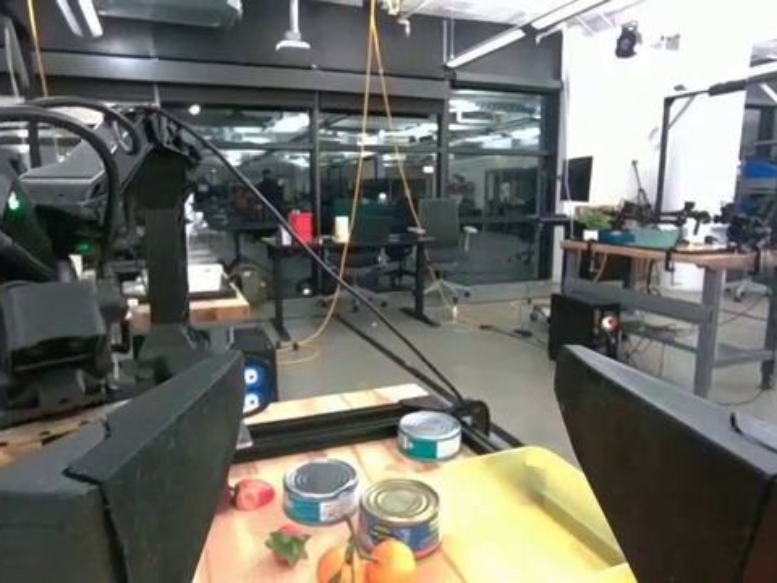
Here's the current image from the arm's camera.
Which way should the end effector shift to line up with the small red fruit near (288,540), left or right? Left.
In the image seen by the wrist camera, must the arm shift upward or downward to aim at the bright orange round fruit near (395,559)? Down.
The small red fruit near (288,540): still ahead of the fingertips after they advance 14cm in the direction they face? True or false? True.
